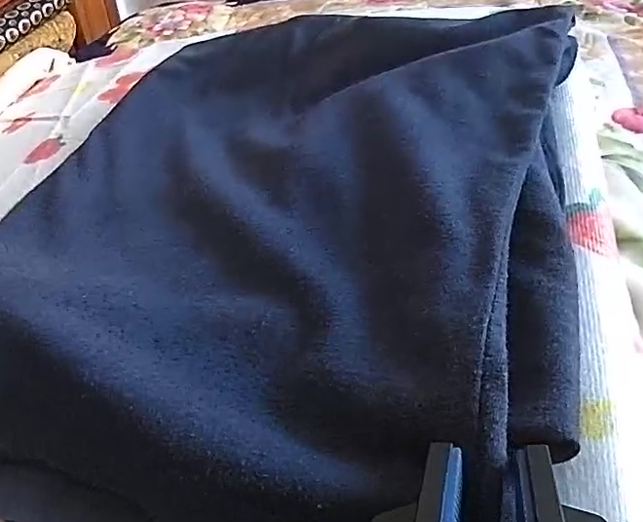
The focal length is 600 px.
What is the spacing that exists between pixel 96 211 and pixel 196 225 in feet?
0.211

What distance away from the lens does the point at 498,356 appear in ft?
0.454

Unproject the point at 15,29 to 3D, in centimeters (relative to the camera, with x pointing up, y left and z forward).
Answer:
(22.7, 31.9, 51.1)

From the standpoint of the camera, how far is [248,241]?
21.6 cm

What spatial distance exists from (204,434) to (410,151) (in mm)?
126

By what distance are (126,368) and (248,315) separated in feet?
0.138

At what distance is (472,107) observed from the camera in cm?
23.8

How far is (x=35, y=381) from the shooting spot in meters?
0.181

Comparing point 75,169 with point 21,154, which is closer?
point 75,169

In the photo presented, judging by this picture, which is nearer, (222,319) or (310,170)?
(222,319)

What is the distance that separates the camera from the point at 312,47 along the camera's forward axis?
33.4cm

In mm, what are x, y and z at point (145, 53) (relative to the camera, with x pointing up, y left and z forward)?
(201, 181, 550)

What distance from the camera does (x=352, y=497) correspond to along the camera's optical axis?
0.432 feet

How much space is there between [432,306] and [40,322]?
0.131 metres

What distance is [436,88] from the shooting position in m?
0.257

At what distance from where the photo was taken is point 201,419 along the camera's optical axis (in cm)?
15.7

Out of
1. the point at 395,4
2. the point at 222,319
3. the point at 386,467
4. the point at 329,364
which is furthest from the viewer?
the point at 395,4

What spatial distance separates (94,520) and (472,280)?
0.451 feet

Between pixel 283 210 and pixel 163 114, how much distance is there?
0.146 meters

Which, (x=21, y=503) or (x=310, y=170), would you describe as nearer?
(x=21, y=503)

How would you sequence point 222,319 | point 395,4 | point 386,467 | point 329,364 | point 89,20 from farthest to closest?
1. point 89,20
2. point 395,4
3. point 222,319
4. point 329,364
5. point 386,467

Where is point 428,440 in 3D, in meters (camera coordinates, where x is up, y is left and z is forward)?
(-0.041, -0.023, 0.131)

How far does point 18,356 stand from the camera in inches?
7.33
